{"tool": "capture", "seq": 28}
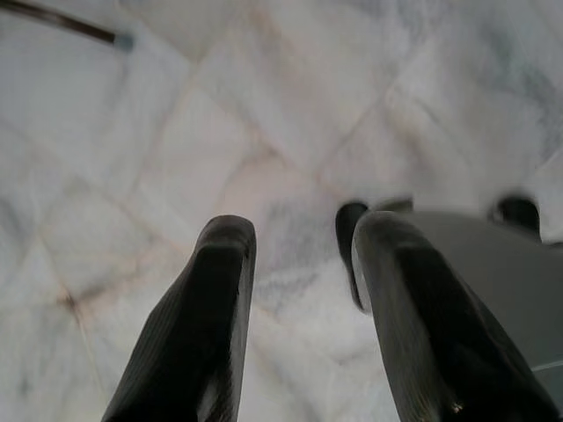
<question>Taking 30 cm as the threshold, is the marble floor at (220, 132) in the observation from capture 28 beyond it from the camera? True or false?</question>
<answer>true</answer>
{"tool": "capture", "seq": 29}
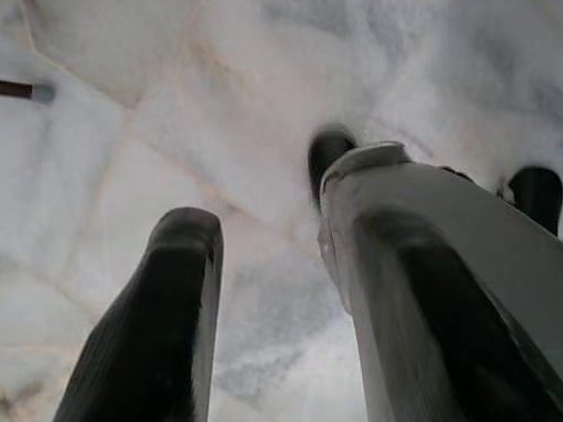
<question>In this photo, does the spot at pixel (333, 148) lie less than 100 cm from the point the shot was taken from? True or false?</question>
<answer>true</answer>
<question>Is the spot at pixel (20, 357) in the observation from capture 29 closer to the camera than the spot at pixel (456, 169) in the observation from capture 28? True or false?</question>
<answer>false</answer>
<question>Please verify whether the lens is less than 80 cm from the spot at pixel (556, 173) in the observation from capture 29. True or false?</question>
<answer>true</answer>
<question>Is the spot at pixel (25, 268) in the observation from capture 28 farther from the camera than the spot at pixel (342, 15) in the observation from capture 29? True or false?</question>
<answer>true</answer>
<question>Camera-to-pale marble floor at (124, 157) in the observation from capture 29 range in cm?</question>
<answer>about 62.7 cm</answer>
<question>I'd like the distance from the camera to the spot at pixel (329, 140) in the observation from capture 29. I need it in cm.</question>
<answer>about 59.7 cm</answer>
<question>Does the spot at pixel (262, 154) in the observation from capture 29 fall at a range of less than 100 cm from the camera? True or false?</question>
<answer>true</answer>
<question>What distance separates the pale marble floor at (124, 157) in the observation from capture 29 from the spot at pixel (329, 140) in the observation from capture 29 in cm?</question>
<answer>about 29.1 cm</answer>
